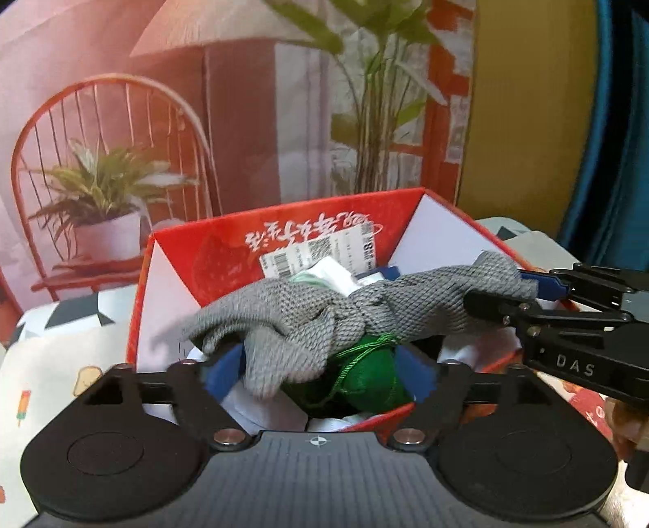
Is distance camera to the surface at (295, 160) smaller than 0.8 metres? yep
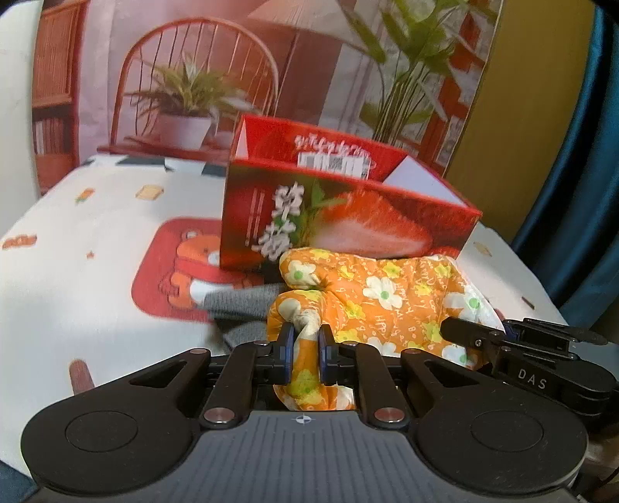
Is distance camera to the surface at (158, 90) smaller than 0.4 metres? nope
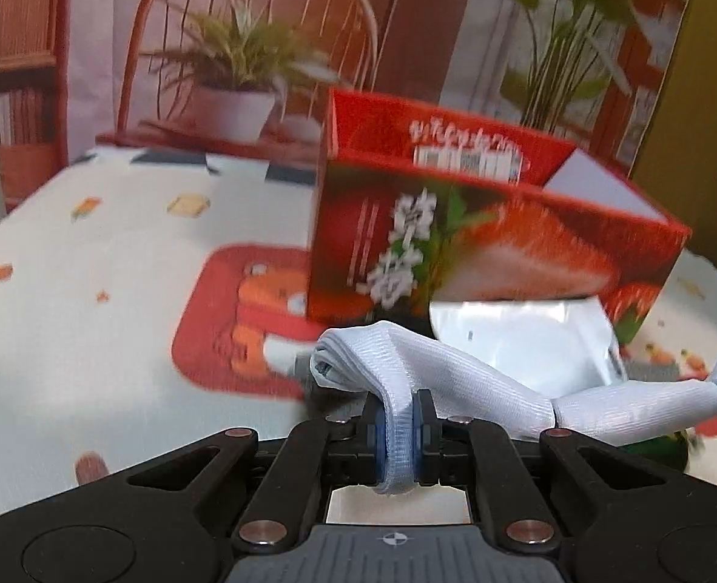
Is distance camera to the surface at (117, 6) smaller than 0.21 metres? nope
